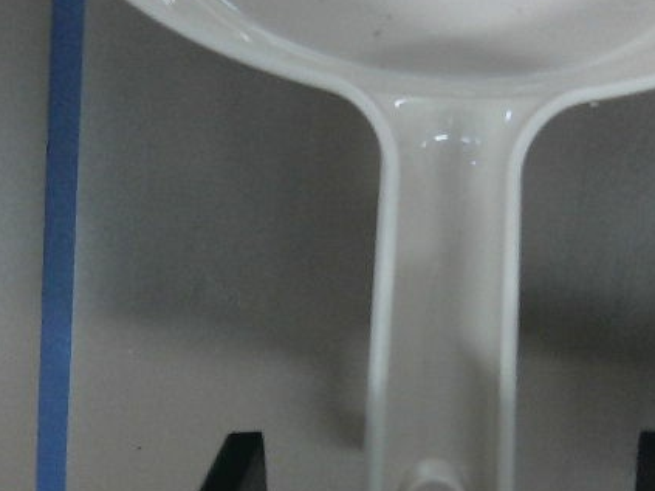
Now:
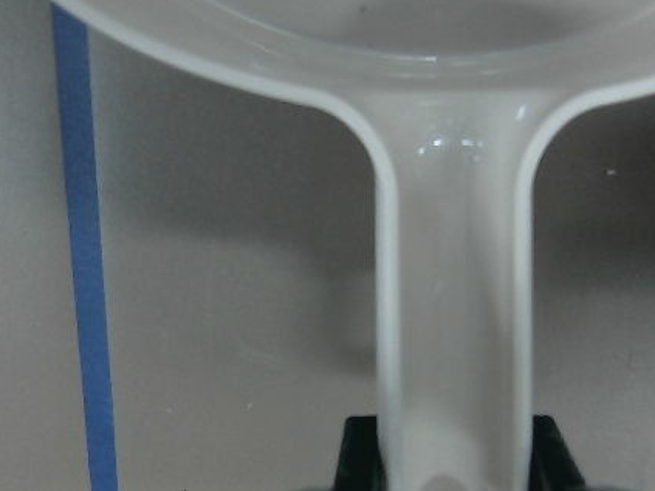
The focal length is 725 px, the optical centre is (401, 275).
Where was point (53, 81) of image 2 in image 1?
out of view
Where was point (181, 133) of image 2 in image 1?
[168, 53]
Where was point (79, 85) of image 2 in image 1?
[73, 2]
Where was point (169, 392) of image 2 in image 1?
[132, 332]
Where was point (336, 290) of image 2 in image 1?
[314, 222]
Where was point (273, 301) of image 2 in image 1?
[248, 232]
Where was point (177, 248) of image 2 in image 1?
[154, 172]
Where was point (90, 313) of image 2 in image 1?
[58, 240]
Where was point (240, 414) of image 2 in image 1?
[206, 359]
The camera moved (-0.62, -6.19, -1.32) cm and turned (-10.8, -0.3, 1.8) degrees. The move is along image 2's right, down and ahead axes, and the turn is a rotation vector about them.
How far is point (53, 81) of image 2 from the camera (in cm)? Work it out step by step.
Same point in image 1: out of view, so can't triangulate
Depth by eye ≈ 20.9 cm
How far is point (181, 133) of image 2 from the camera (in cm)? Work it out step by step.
Same point in image 1: (168, 53)
Lens distortion: small
Without the rotation = (168, 53) rotated by (10.8, 0.3, -1.8) degrees = (144, -99)
Parallax in y = -99 − 133 = -232 px
Pixels from centre = -99 − 275 = -374 px
Depth = (focal length × move down − pixels from centre × move ahead) / parallax = (725 × (-6.19) − (-374) × (-1.32)) / (-232) = (-4487.75 − 493.68) / (-232) = -4981.43 / (-232) = 21.5 cm
